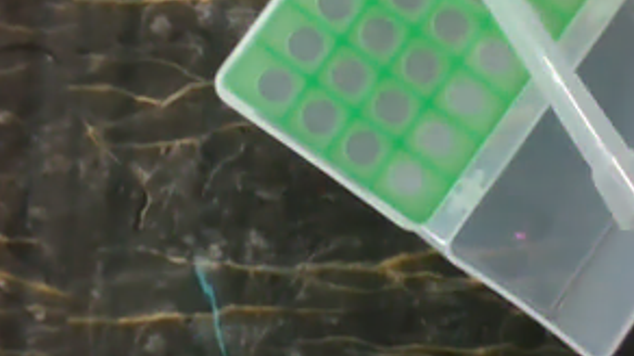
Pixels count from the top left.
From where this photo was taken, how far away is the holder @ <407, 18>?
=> 322 millimetres.
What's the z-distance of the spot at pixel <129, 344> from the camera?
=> 453 millimetres.
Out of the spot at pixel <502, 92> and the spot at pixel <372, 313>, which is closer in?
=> The spot at pixel <502, 92>.
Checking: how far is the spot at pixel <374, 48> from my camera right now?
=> 323 millimetres.
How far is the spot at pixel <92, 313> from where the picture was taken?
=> 451 millimetres.
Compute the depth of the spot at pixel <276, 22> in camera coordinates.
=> 321 millimetres.
